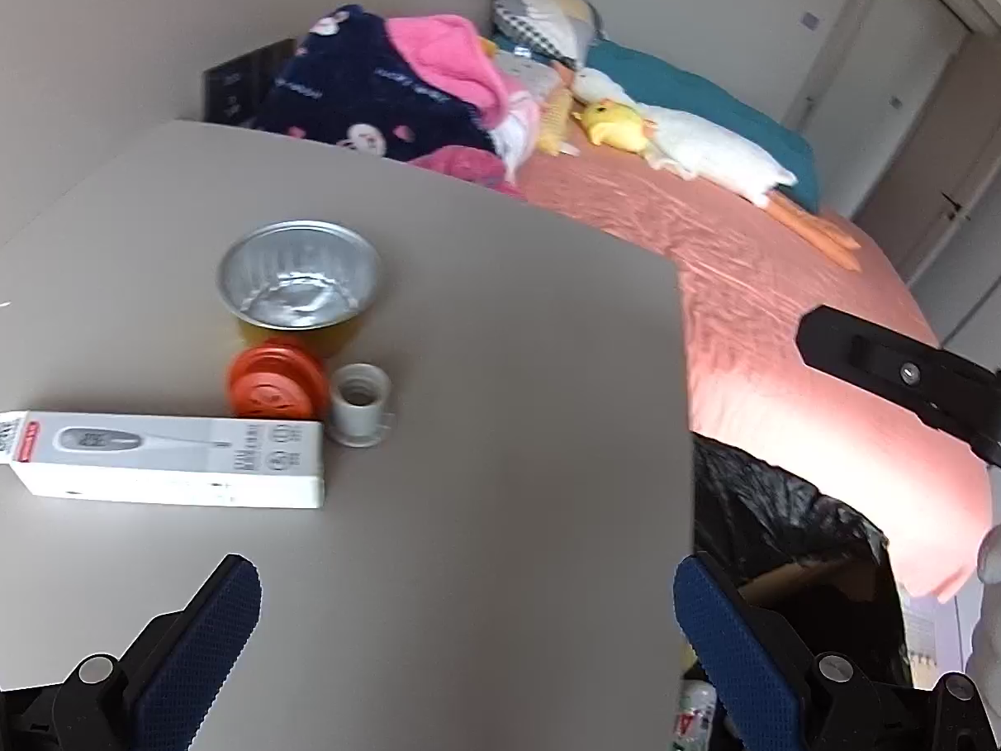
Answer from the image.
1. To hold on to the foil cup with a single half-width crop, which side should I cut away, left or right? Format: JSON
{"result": "right"}
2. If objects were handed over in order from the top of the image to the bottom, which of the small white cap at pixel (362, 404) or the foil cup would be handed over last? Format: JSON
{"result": "the small white cap"}
